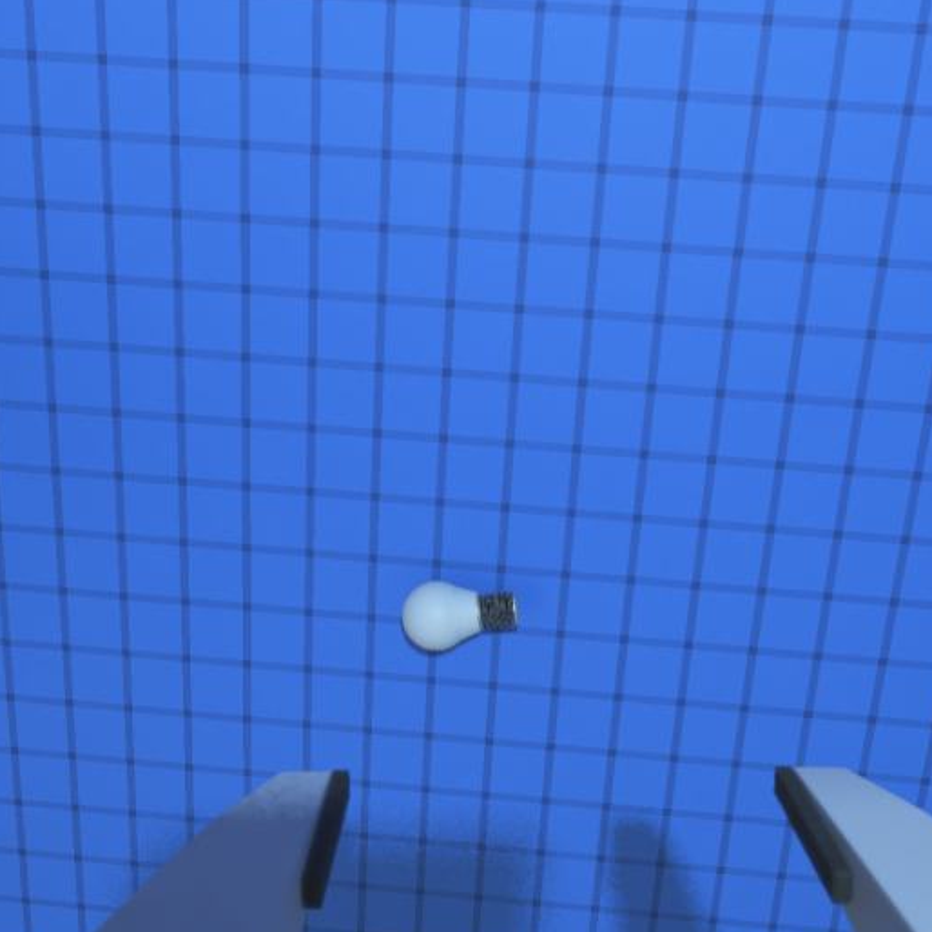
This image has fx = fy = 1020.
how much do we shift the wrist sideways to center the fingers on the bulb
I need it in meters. 0.020 to the left
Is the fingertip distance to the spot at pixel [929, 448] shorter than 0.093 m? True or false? False.
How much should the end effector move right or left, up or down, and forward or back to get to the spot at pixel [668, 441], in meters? 0.044 to the right, 0.018 up, 0.169 forward
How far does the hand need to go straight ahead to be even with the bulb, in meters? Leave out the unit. 0.158
